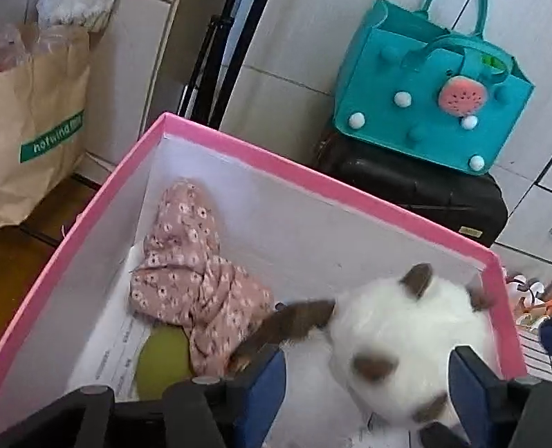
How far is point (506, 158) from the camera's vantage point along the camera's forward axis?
1.033m

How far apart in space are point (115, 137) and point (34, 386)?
1122mm

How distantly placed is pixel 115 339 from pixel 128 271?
48mm

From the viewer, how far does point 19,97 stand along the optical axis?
81.4 cm

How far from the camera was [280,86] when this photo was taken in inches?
38.86

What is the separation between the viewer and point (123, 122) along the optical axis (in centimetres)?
120.2

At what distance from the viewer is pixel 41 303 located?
166mm

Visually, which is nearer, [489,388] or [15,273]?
[489,388]

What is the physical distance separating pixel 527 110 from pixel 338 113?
438 mm

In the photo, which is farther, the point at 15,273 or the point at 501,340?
the point at 15,273

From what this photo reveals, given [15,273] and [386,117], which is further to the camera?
[15,273]

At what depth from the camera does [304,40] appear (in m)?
0.923

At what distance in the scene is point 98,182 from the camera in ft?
4.277

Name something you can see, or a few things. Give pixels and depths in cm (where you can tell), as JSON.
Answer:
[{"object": "teal felt bag", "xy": [431, 95], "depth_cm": 77.3}, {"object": "pink box", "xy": [334, 191], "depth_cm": 27.3}, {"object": "pink floral cloth", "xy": [196, 274], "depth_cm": 25.1}, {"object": "white plush cat", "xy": [403, 350]}, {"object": "paper bag", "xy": [16, 122], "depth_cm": 83.5}, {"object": "green ball", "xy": [164, 364], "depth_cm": 24.1}]

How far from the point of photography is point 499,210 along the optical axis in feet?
2.880

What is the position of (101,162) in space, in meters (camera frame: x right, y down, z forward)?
(-0.452, -0.156, 1.271)

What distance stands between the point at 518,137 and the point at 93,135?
99.7 centimetres

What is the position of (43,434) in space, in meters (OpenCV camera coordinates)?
(-0.044, 0.037, 0.082)
